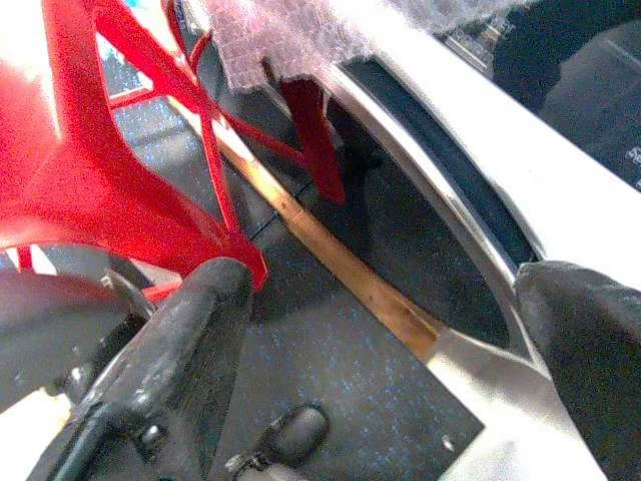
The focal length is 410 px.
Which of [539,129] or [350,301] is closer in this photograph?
[539,129]

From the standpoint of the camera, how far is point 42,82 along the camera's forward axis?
274 millimetres

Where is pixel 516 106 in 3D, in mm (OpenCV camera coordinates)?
(73, -48, 150)

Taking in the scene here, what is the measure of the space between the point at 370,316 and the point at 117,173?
0.469 m

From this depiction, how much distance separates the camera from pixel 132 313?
340mm

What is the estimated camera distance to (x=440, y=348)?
0.801 metres

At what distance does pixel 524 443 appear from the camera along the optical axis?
563 millimetres

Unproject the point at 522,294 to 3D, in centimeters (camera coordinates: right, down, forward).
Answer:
(4.8, 1.4, 9.7)

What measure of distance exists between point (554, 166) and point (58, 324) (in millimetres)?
306

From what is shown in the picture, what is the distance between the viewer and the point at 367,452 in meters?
0.633

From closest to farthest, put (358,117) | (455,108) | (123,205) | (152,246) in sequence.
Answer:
(455,108) < (358,117) < (123,205) < (152,246)

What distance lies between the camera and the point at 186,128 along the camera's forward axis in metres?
0.755

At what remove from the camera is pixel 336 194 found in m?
0.611

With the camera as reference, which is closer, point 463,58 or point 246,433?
point 463,58

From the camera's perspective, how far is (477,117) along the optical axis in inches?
6.88

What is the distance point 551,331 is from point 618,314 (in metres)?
0.020

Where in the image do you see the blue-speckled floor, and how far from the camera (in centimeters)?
(331,402), 64.8 centimeters

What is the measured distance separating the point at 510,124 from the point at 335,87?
0.093 metres
